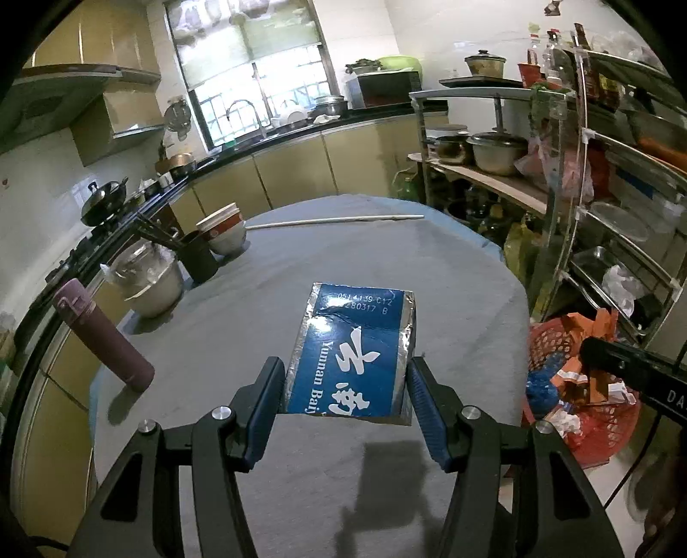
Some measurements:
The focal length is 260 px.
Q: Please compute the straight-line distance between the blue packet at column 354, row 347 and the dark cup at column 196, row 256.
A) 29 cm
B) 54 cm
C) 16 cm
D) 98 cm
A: B)
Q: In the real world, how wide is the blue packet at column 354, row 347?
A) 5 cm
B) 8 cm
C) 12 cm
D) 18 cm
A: A)
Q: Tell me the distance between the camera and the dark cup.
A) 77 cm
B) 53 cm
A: B)
